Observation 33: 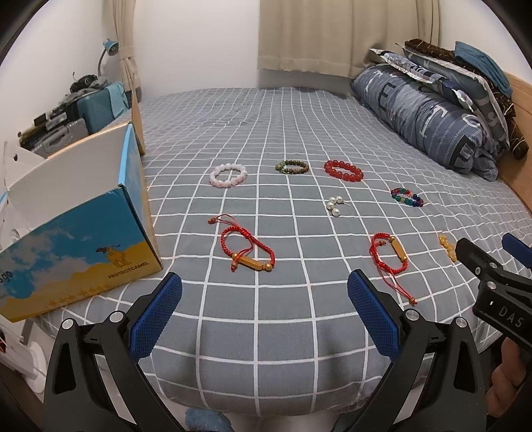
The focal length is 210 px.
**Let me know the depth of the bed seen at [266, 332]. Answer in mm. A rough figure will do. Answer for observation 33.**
The camera is separated from the bed seen at [266, 332] by 151 mm.

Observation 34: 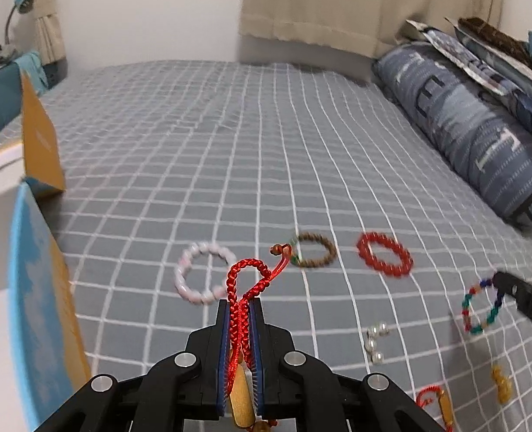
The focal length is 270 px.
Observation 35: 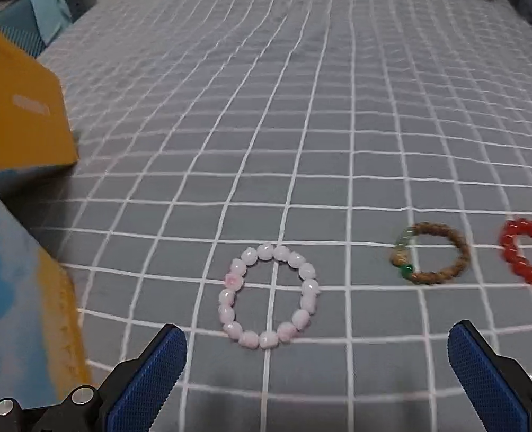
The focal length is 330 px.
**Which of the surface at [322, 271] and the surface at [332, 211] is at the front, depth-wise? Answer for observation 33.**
Of the surface at [322, 271] and the surface at [332, 211], the camera is closer to the surface at [322, 271].

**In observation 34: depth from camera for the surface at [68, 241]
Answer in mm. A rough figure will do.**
The estimated depth of the surface at [68, 241] from the camera is 264 mm.

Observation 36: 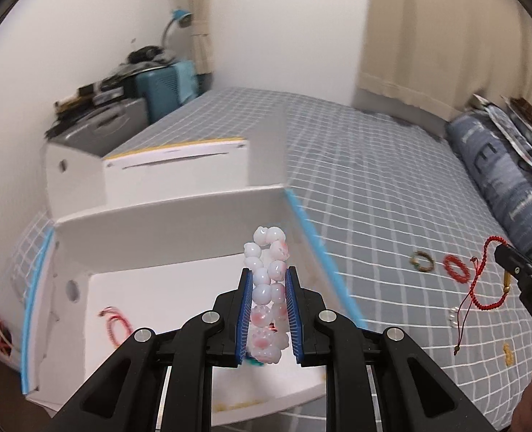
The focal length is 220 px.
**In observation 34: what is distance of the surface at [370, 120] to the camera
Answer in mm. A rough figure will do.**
The camera sees the surface at [370, 120] at a depth of 778 mm.

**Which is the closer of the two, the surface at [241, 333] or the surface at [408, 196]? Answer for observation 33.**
Out of the surface at [241, 333] and the surface at [408, 196], closest to the camera is the surface at [241, 333].

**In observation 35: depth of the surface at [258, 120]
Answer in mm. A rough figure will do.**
Judging by eye, the surface at [258, 120] is 353 mm from the camera.

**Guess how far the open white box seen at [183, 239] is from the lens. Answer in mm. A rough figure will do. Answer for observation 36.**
The distance from the camera to the open white box seen at [183, 239] comes out to 289 mm.

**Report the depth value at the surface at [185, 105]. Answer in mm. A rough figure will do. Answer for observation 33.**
From where the picture was taken, the surface at [185, 105] is about 897 mm away.

